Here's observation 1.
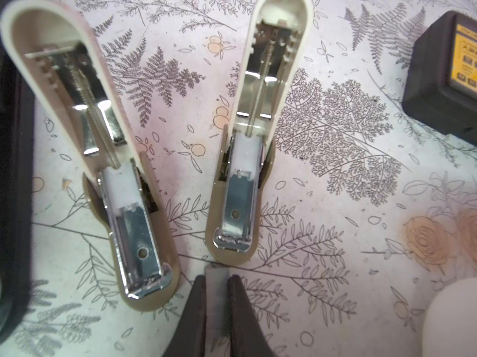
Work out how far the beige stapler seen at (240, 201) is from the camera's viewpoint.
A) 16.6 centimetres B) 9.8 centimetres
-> B
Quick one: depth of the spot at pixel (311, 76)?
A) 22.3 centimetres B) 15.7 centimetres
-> B
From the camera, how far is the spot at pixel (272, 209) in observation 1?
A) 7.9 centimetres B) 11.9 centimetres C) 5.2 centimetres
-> B
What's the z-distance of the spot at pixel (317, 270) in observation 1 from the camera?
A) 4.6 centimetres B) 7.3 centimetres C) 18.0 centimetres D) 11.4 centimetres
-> D
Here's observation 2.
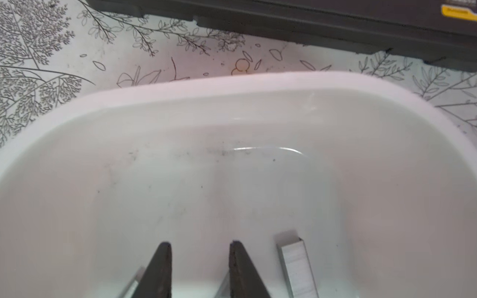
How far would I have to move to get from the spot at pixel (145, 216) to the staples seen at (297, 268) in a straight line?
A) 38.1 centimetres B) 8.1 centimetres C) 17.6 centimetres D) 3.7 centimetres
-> B
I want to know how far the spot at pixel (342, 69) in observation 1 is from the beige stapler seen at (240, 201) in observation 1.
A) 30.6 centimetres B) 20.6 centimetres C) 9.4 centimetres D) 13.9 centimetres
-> D
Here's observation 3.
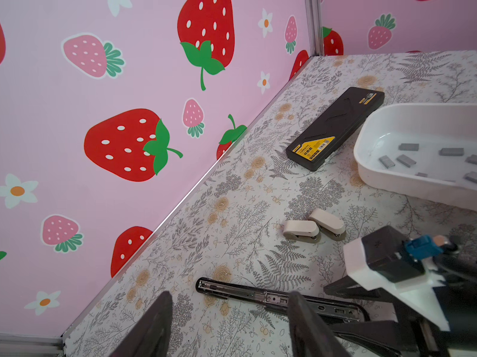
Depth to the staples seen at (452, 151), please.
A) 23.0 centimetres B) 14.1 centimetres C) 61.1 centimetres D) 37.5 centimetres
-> D
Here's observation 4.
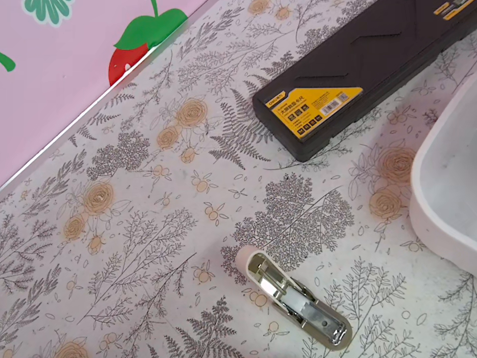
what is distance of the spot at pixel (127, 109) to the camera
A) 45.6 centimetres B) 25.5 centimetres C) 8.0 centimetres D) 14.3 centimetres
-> A
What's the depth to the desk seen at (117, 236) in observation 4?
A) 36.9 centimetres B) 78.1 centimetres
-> A
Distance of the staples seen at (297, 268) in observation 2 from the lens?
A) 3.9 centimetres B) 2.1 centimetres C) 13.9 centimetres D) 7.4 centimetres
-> C
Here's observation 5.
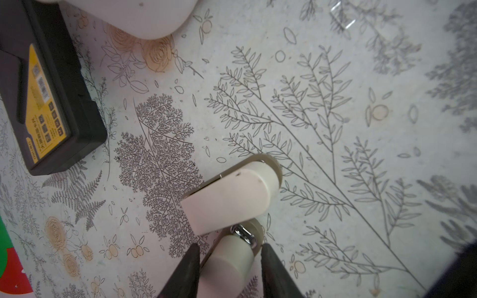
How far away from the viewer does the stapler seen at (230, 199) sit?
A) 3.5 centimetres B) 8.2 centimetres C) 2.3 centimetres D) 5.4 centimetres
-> B
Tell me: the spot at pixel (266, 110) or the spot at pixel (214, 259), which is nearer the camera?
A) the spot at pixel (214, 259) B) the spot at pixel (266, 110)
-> A
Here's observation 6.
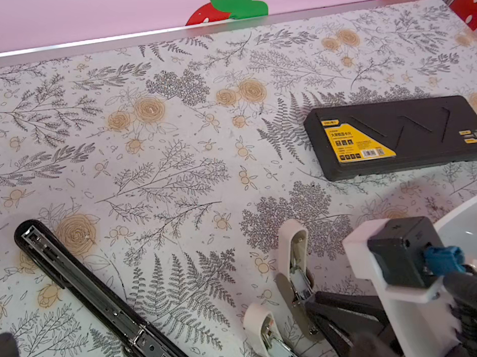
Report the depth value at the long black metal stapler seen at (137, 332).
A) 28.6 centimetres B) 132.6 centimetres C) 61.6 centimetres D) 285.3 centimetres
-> A
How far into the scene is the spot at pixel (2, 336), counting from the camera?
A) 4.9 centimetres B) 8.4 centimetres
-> B
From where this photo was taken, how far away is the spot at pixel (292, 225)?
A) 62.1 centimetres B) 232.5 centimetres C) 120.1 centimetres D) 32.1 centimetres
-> D
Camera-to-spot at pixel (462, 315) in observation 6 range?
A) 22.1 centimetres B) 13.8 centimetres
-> A
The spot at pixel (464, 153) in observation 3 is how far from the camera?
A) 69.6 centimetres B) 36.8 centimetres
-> B
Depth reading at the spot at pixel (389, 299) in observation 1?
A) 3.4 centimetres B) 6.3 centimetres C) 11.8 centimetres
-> C
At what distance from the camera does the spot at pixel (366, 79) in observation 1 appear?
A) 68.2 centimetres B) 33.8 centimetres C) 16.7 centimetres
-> C
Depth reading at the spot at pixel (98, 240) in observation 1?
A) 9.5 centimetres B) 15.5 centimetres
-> A
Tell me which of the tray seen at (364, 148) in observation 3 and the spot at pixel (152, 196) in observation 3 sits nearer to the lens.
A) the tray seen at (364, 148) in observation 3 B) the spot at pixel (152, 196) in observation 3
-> A
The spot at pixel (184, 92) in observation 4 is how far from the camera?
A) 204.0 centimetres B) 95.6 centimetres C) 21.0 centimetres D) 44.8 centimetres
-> D
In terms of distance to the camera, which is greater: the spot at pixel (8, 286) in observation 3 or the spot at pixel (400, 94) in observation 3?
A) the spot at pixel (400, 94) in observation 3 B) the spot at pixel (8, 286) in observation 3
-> A
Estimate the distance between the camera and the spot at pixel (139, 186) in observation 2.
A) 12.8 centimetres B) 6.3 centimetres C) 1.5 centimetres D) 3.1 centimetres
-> A
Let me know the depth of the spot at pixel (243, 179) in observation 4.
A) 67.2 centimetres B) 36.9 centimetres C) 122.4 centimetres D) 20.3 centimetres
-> B
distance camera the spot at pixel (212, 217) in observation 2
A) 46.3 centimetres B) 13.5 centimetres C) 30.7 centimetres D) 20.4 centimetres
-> B
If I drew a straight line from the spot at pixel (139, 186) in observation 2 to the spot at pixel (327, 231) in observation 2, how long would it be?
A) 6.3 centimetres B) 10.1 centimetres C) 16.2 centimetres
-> B
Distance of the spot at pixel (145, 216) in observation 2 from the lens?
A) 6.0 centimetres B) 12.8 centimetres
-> B
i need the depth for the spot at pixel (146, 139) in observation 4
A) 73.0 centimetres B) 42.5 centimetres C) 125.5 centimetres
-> B
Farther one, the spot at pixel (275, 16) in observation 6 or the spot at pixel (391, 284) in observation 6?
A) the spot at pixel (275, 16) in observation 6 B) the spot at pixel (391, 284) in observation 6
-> A
